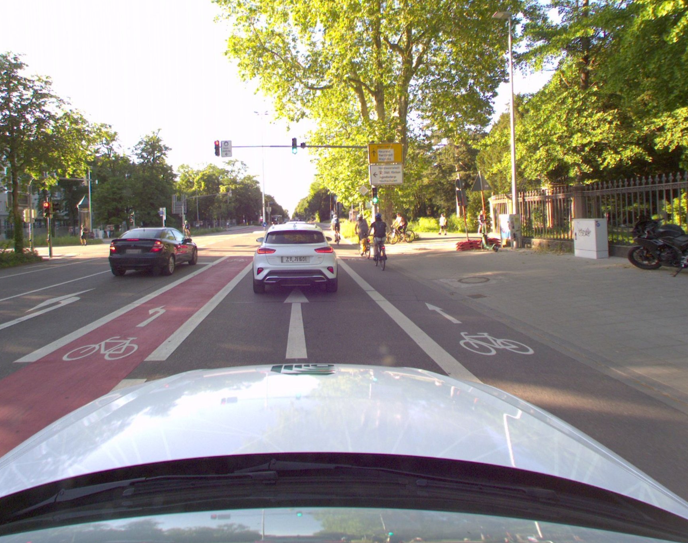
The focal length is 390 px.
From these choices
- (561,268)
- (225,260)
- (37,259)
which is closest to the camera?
(561,268)

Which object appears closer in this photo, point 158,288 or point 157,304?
point 157,304

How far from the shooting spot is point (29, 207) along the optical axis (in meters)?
23.6

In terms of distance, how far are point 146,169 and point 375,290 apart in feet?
191

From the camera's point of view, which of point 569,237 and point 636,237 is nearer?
point 636,237

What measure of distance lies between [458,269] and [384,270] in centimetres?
214

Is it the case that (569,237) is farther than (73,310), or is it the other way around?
(569,237)

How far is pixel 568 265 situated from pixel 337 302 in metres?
6.26

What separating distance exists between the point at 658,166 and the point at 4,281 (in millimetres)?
42987

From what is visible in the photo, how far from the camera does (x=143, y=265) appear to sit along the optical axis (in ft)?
33.6

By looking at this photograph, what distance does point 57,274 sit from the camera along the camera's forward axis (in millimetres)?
11641

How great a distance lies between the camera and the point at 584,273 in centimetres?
920

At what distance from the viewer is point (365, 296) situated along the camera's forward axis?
817 cm

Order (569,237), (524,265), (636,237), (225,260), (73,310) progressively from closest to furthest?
(73,310) < (636,237) < (524,265) < (569,237) < (225,260)

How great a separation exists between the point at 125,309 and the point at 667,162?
1573 inches

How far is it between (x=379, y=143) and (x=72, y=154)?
17801mm

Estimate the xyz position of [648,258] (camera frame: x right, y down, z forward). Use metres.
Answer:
(6.27, -0.35, 8.99)

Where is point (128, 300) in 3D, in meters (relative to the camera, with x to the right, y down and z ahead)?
(-4.32, 0.58, 7.41)

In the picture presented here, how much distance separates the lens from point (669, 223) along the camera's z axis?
8.25 meters

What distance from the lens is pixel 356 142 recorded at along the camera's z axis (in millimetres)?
22949

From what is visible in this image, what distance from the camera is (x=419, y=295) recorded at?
324 inches

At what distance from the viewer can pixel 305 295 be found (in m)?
8.21

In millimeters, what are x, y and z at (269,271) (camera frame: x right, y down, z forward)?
(-1513, -14, 7615)
